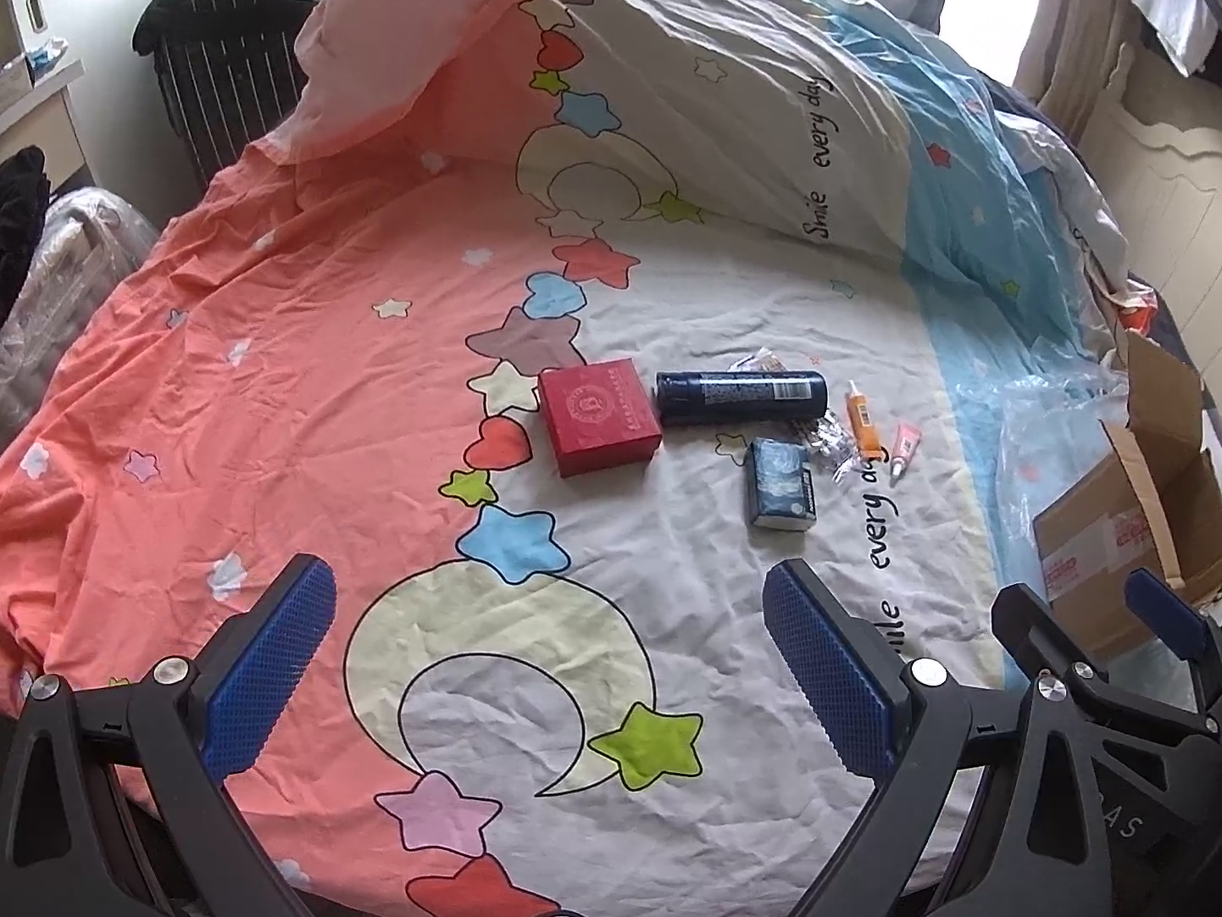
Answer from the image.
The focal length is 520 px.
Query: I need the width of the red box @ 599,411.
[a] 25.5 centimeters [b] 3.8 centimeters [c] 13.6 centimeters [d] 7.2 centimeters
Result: d
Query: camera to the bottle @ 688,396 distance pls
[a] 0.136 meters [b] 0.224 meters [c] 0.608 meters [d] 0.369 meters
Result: d
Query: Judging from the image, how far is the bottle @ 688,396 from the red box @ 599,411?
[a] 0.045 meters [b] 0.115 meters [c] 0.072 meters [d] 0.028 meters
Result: c
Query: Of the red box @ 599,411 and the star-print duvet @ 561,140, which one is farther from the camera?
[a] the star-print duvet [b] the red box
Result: a
